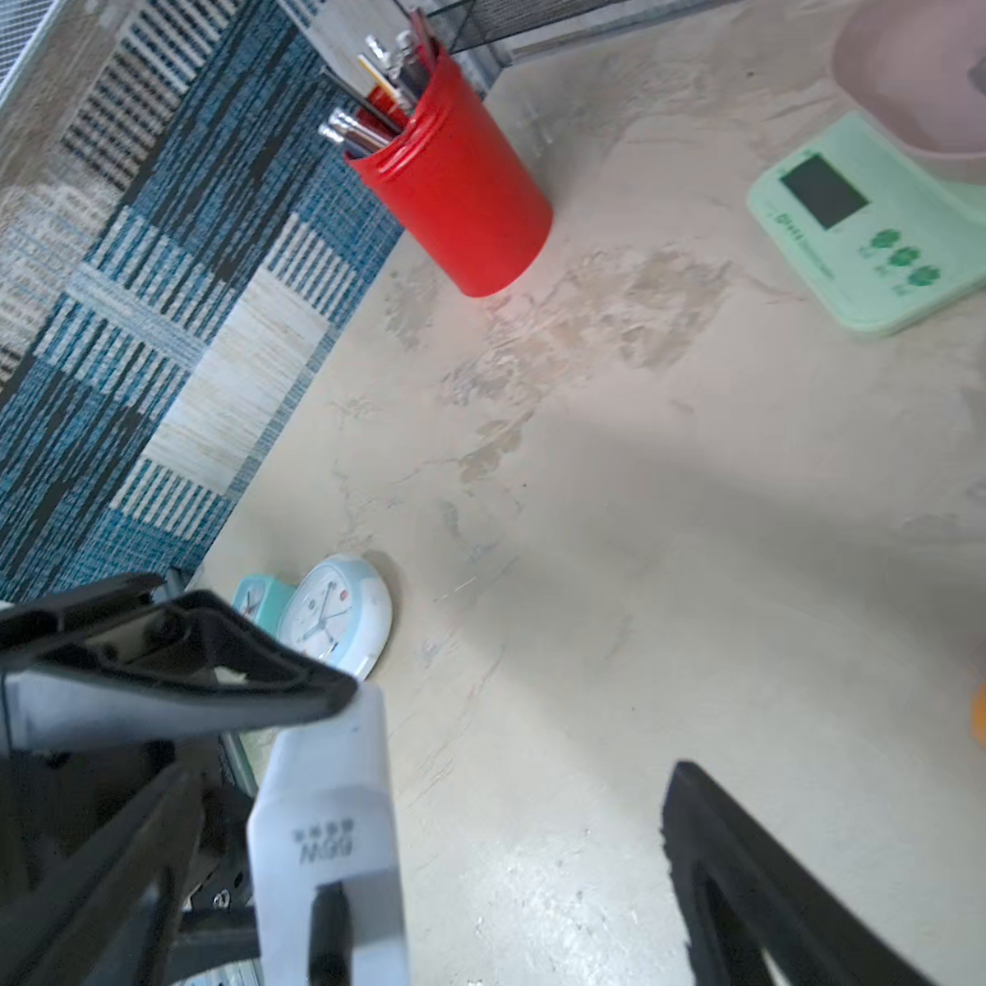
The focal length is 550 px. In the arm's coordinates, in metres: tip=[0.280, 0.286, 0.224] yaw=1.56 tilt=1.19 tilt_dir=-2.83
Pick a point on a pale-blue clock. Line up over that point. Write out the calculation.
Pale-blue clock: at (335, 615)
Going straight down, the gripper lands at: (754, 866)
Gap right in the image ≈ -0.240 m
Gap up in the image ≈ 0.154 m
Image right, in the arm's axes = (cos(yaw), sin(yaw)) = (cos(1.56), sin(1.56)) = (0.011, 1.000)
Image up, in the arm's axes = (-sin(yaw), cos(yaw)) = (-1.000, 0.011)
Move = gap right · image right + gap up · image up = -0.240 · (0.011, 1.000) + 0.154 · (-1.000, 0.011) = (-0.157, -0.238) m
Target = tip + move = (0.280, 0.286) + (-0.157, -0.238) = (0.123, 0.048) m
Length of the move = √((-0.157)² + (-0.238)²) = 0.285 m
Lined up before moving (within 0.02 m)? 0.285 ≥ 0.02, so no
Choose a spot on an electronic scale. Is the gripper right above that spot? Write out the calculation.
Electronic scale: at (890, 231)
Going straight down, the gripper lands at: (754, 866)
Gap right in the image ≈ 0.144 m
Gap up in the image ≈ 0.244 m
Image right, in the arm's axes = (cos(yaw), sin(yaw)) = (cos(1.56), sin(1.56)) = (0.011, 1.000)
Image up, in the arm's axes = (-sin(yaw), cos(yaw)) = (-1.000, 0.011)
Move = gap right · image right + gap up · image up = 0.144 · (0.011, 1.000) + 0.244 · (-1.000, 0.011) = (-0.242, 0.147) m
Target = tip + move = (0.280, 0.286) + (-0.242, 0.147) = (0.038, 0.433) m
Length of the move = √((-0.242)² + 0.147²) = 0.283 m
Lined up (within 0.02 m)? 0.283 ≥ 0.02, so no
